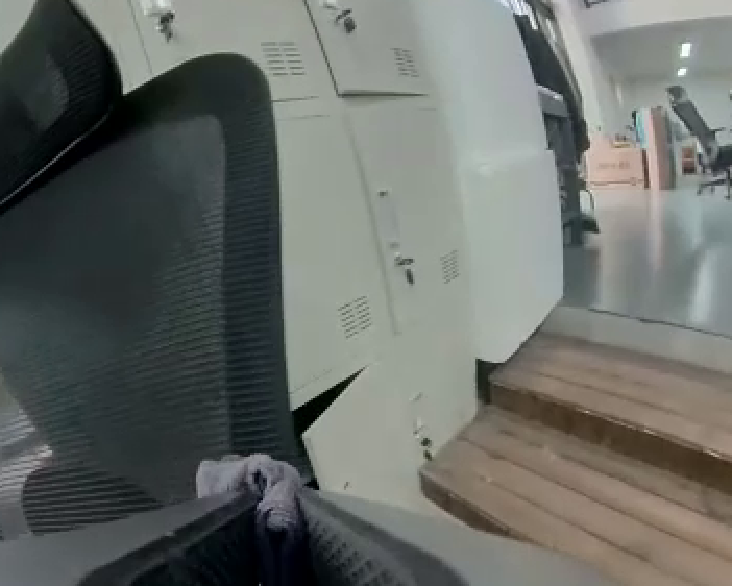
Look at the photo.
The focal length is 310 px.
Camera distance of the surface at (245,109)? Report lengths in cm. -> About 20 cm from the camera.
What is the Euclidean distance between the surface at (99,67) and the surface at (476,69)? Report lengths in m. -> Looks like 0.92 m.
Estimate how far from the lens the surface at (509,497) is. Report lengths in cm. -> Around 66 cm.
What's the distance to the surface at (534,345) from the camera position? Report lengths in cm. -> Around 108 cm.
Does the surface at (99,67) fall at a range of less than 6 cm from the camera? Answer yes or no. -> no
